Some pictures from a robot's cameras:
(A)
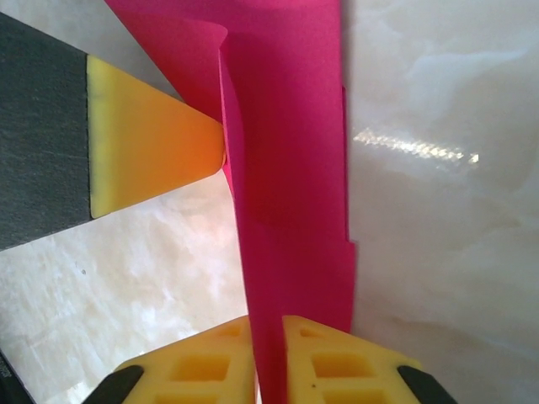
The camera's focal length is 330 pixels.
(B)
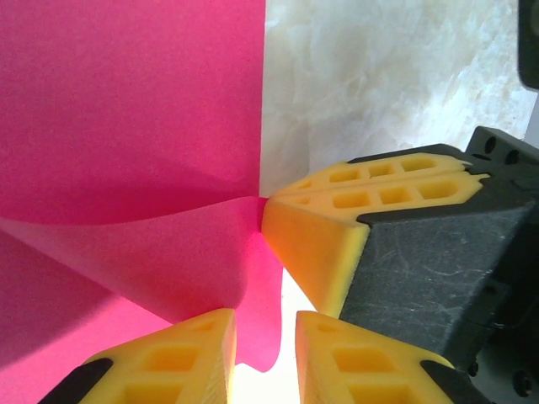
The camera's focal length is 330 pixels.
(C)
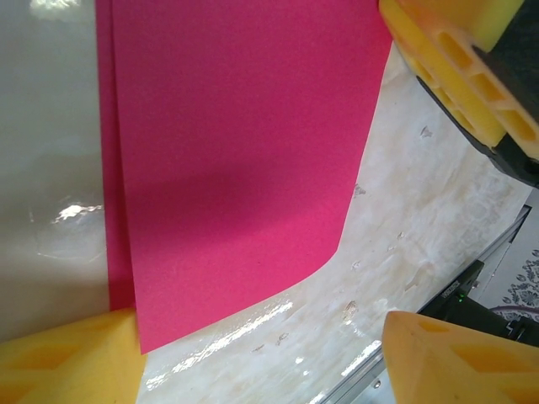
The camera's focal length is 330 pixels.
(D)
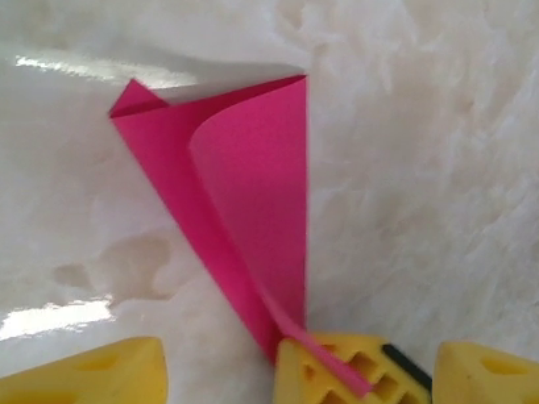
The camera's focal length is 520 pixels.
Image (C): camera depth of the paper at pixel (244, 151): 9.3 cm
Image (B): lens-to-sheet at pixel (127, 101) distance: 8.2 cm
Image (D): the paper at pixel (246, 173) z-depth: 19.5 cm
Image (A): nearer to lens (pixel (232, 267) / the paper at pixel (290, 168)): The paper at pixel (290, 168)
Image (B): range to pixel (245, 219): 11.3 cm
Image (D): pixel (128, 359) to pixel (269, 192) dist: 12.9 cm
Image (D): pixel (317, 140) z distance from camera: 21.6 cm
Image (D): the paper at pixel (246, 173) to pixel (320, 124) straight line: 4.2 cm
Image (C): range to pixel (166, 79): 7.0 cm
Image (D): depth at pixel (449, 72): 26.8 cm
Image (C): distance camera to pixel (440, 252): 29.3 cm
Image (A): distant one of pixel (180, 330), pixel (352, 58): Pixel (180, 330)
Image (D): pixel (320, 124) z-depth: 21.5 cm
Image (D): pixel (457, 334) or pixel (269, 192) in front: Pixel (269, 192)
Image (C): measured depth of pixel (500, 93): 6.6 cm
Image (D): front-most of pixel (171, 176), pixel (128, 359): Pixel (128, 359)
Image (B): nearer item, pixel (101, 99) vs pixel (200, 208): Pixel (101, 99)
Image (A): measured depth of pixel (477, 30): 7.1 cm
